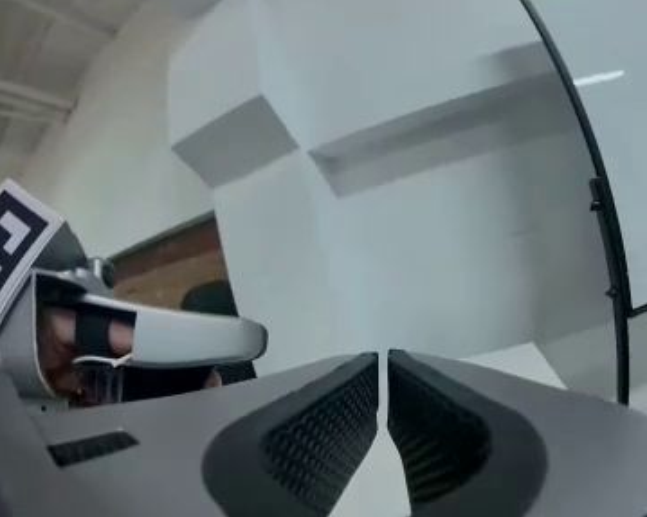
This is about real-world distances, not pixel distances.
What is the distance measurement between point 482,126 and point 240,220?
830mm

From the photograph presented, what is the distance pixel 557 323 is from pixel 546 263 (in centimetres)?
20.4

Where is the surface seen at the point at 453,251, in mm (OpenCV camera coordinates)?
(399, -15, 780)

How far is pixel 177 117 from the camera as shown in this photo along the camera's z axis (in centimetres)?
76.9

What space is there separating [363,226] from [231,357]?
78.0 cm

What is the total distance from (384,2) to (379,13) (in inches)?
1.83

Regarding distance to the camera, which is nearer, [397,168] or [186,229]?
[397,168]

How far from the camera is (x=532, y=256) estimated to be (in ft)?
2.216

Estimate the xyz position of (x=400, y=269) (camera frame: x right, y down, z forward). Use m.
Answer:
(0.249, 0.039, 0.861)

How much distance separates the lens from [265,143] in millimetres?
757

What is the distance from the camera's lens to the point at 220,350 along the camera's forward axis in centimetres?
14.8

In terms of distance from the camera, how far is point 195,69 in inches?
28.46

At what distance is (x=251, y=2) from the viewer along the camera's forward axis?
2.037 feet

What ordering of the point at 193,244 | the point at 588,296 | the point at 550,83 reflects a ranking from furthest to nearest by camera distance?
the point at 193,244
the point at 588,296
the point at 550,83

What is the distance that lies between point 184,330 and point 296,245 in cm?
68.0

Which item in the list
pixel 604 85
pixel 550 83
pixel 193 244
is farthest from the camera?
pixel 193 244

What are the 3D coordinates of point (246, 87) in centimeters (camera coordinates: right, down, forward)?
(-22.5, -44.8, 64.6)

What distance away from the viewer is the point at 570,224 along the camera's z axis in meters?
0.607

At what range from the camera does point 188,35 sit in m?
0.732

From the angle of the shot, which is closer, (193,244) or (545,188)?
(545,188)

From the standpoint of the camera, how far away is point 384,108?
662 millimetres

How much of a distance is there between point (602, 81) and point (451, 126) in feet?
1.480

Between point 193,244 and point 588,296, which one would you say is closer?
point 588,296
